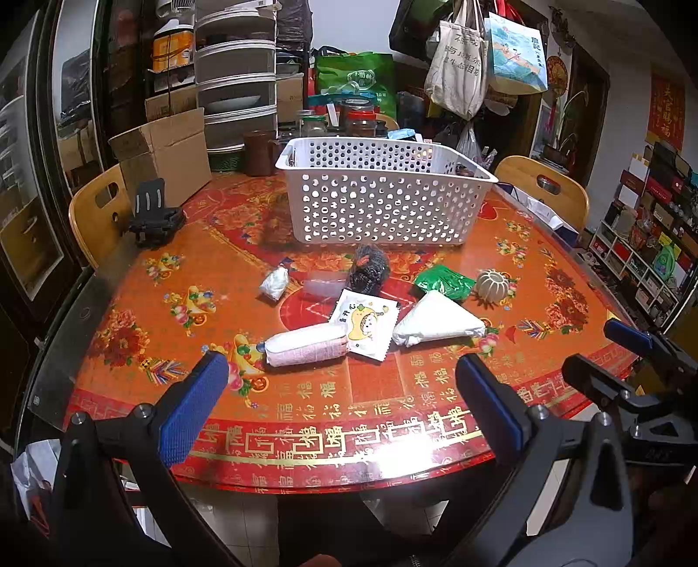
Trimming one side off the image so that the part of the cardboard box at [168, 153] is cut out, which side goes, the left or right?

left

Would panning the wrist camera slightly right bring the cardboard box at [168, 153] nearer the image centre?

no

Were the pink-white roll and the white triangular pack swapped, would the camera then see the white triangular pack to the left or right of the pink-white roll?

left

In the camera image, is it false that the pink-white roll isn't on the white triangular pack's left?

yes

